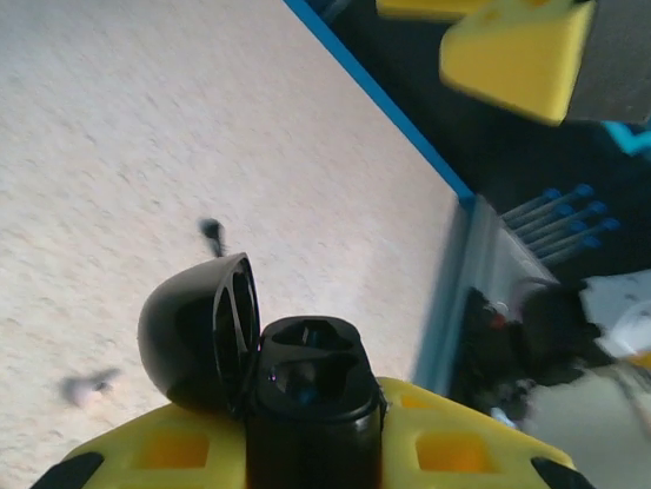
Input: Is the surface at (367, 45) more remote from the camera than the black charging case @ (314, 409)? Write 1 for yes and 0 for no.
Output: 1
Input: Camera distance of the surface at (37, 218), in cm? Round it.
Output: Depth: 29 cm.
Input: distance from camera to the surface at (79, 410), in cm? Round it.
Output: 26 cm.
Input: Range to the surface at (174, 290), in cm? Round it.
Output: Looks like 7 cm.
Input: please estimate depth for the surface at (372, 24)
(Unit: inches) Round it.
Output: The depth is 26 in.
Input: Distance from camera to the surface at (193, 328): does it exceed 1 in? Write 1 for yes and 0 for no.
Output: 1
